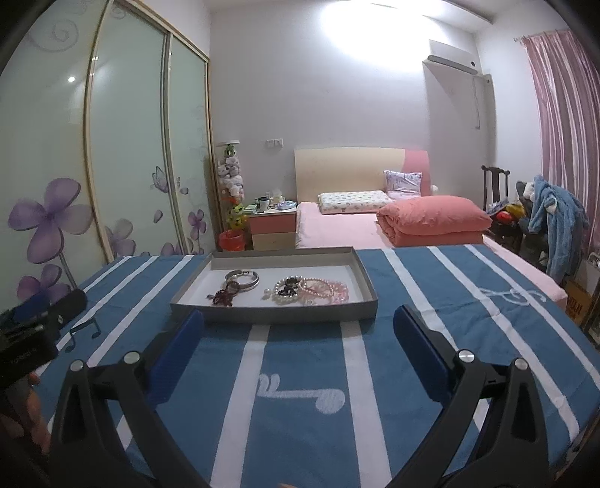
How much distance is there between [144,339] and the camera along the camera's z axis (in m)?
0.285

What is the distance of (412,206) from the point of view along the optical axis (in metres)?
1.270

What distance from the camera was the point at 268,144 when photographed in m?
2.216

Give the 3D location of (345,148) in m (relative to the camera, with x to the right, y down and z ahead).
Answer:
(0.467, -0.975, 2.172)

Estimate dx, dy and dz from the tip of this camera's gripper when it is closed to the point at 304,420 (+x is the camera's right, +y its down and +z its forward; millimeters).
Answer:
(4, 140, 53)

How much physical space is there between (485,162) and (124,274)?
140.27 inches

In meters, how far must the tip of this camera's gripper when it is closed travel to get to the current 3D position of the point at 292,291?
0.268

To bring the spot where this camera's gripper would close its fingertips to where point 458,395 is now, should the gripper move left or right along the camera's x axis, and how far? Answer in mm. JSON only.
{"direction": "right", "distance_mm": 46}

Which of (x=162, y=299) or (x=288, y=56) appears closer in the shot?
(x=162, y=299)

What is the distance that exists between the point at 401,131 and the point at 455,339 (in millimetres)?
2485

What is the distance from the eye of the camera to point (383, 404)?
0.620 feet

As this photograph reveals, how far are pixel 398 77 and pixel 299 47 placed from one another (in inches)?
44.56

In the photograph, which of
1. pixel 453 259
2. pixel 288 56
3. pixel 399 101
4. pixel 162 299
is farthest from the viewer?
pixel 399 101

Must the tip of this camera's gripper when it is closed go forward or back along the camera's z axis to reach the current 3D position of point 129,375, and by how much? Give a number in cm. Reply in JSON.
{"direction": "back", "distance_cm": 7.8}

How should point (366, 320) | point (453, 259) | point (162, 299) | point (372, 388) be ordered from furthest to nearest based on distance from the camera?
point (453, 259), point (162, 299), point (366, 320), point (372, 388)

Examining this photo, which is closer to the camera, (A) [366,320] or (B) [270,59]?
(A) [366,320]

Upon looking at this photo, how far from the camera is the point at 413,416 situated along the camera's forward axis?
0.164 metres

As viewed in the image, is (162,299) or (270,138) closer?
(162,299)

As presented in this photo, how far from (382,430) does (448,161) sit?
2893 mm

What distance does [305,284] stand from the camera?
1.359 ft

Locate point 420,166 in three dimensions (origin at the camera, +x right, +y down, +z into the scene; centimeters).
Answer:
(132.5, -86.0, 216.7)

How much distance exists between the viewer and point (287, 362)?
0.855 ft

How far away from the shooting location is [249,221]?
2.176 meters

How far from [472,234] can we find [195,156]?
230.8 centimetres

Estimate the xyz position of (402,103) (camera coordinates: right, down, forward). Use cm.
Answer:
(114.0, -155.4, 200.0)

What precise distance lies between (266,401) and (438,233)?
130.6cm

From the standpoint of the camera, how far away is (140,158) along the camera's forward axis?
1133 millimetres
